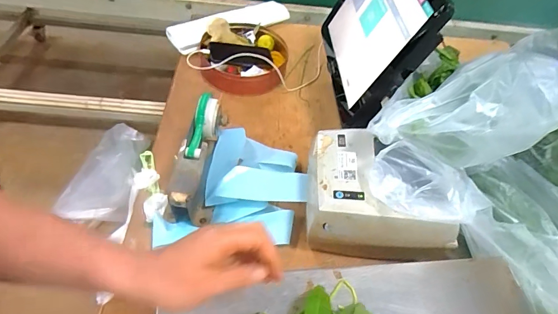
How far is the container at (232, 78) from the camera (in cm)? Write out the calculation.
Edges: (201, 59), (287, 59)
True span ≈ 21.3 cm
Span in the image = 287 - 201 = 86 px
Focal length ≈ 370 px
Distance = focal length · true span / span in the image = 370 · 21.3 / 86 = 91.6 cm
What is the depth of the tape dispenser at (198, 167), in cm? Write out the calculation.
Edges: (211, 93), (193, 225)
True span ≈ 23.4 cm
Span in the image = √((211 - 193)² + (225 - 93)²) = 133 px
Distance = focal length · true span / span in the image = 370 · 23.4 / 133 = 65.1 cm
